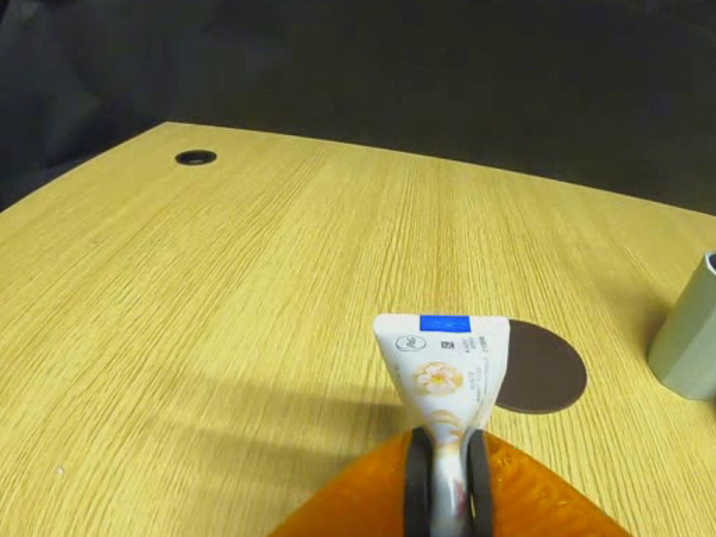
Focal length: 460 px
How far back from the lens is the spot at pixel (102, 67)? Reply in plain English.

By my estimate, the spot at pixel (102, 67) is 69.0 centimeters from the camera.

distance the spot at pixel (632, 115) and the spot at pixel (445, 261)
Reply in plain English.

The distance separating the spot at pixel (632, 115) and the spot at pixel (445, 261) is roughly 46.0 centimeters.

Guess how far the spot at pixel (445, 261) is from the lens. Reply in plain English.

The z-distance from the camera to the spot at pixel (445, 261) is 45.0 centimeters.

Estimate depth: the spot at pixel (706, 423). Reply in plain English.

The camera is separated from the spot at pixel (706, 423) by 26.8 centimeters.

Give me the range from the camera to the spot at pixel (683, 57). Reply in plain English.

Measured from the camera, the spot at pixel (683, 57) is 48.3 centimeters away.

distance from camera to the spot at pixel (381, 16)? Reply in plain English.

In this image, the depth of the spot at pixel (381, 16) is roughly 57.2 centimeters.

For this image, determine the depth of the spot at pixel (632, 115). Reply in plain English.

From the lens, the spot at pixel (632, 115) is about 58.0 centimeters away.

What's the spatial distance between the spot at pixel (184, 84) and the spot at pixel (381, 16)? Reply in plain English.

A straight line from the spot at pixel (184, 84) to the spot at pixel (381, 16) would be 37.4 centimeters long.

